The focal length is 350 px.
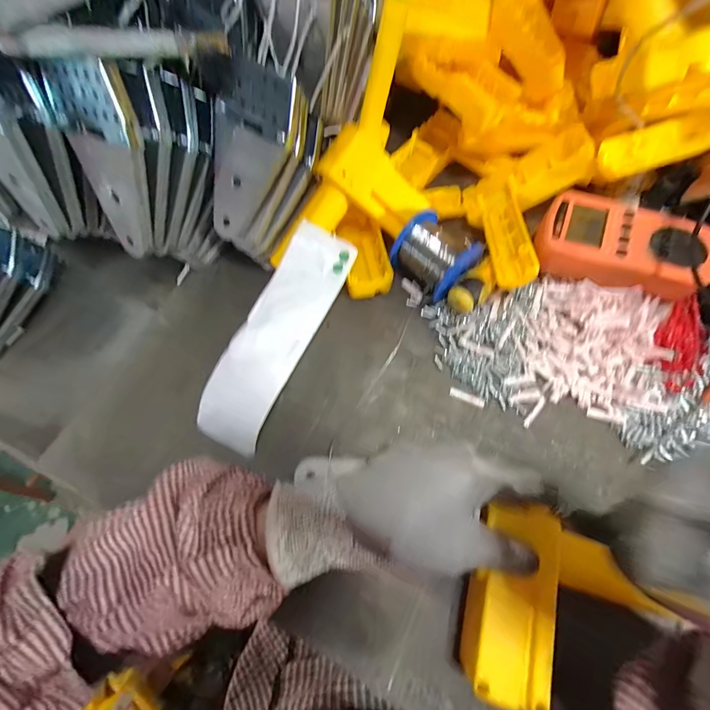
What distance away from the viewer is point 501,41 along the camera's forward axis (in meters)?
0.33

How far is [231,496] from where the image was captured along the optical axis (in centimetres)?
22.1

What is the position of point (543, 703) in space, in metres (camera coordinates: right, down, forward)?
(0.108, 0.200, 0.201)

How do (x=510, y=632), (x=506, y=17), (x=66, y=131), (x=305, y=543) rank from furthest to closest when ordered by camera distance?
(x=506, y=17), (x=66, y=131), (x=510, y=632), (x=305, y=543)

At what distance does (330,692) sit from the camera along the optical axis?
1.081 feet

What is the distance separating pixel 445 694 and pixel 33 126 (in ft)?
1.65

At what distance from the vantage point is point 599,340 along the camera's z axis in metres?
0.31

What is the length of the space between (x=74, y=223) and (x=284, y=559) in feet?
1.14

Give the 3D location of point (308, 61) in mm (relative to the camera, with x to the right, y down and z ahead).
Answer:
(-40, -253, 303)

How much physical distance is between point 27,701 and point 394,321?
1.111 ft

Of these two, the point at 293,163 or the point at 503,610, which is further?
the point at 293,163

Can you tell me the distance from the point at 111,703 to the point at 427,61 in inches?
52.09

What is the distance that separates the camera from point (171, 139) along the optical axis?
0.907ft

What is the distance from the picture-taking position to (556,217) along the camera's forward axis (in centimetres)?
30.4

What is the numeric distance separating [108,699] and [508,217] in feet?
4.10

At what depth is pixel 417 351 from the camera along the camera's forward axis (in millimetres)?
333

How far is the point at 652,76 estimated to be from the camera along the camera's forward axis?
25.1 cm

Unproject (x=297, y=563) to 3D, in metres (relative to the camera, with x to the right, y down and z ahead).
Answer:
(-0.031, 0.114, 0.191)

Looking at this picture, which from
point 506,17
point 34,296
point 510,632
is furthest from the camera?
point 34,296

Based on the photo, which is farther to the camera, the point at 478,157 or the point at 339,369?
the point at 478,157

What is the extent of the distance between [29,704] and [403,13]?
20.80 inches

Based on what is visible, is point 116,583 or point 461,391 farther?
point 461,391

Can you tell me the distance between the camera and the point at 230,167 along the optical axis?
30.8 cm
